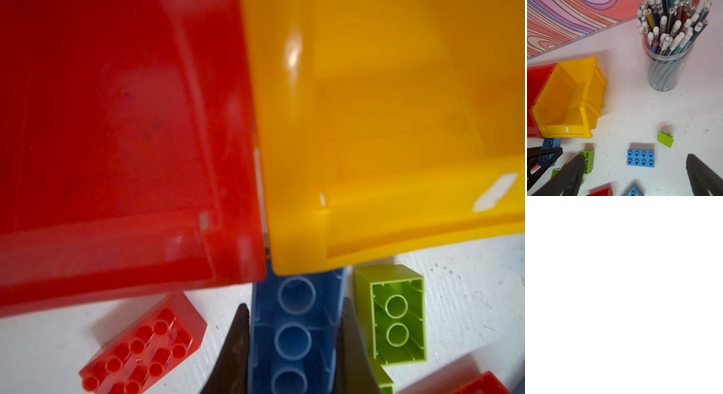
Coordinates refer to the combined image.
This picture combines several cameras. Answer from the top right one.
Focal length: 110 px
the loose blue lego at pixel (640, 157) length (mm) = 64
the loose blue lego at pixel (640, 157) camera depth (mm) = 254
